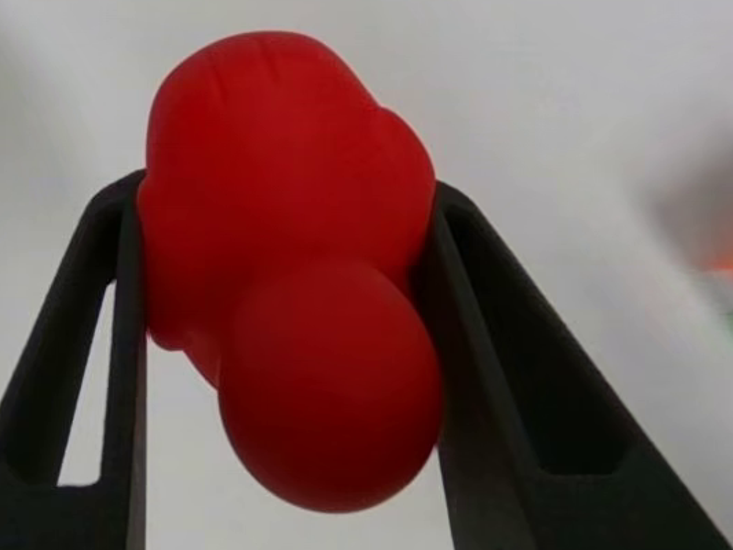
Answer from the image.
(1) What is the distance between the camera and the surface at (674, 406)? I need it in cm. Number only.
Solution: 36.3
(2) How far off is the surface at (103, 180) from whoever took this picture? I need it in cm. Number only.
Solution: 35.3
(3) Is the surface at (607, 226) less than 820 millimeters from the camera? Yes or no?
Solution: yes
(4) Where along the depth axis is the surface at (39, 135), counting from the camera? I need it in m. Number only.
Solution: 0.353
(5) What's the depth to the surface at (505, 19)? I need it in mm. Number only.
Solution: 386
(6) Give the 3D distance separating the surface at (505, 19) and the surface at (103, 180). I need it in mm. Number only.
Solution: 182
